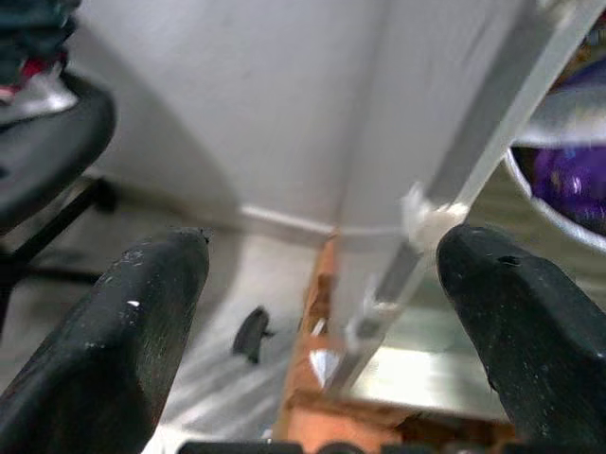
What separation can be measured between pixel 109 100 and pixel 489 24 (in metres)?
0.573

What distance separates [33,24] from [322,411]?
731 millimetres

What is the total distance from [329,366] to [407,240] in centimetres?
36.1

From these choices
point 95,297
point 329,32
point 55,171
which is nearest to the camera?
point 95,297

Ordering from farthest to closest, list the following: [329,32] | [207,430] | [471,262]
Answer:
1. [207,430]
2. [329,32]
3. [471,262]

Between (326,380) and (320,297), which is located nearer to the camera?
(326,380)

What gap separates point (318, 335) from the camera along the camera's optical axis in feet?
2.234

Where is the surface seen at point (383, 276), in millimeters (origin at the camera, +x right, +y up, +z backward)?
(61, -38, -304)

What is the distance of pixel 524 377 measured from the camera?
0.231 feet

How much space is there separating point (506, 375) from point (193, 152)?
2.772 feet

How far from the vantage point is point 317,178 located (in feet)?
2.750

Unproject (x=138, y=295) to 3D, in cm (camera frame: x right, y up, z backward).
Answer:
(-2.8, -1.1, -6.5)

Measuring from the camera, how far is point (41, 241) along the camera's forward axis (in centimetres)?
84.2

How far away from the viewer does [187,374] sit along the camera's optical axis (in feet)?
2.586

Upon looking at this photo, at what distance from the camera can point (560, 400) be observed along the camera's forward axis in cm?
6.2

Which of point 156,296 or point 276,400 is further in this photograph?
point 276,400

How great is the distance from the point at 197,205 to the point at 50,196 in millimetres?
460

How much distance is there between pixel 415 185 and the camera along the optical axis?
0.842 ft

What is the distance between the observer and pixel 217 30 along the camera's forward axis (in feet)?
2.076

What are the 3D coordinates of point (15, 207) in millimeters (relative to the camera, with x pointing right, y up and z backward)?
(-358, 27, -473)

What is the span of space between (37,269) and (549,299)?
3.142 ft

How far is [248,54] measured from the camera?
65.4cm

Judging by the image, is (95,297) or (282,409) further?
(282,409)
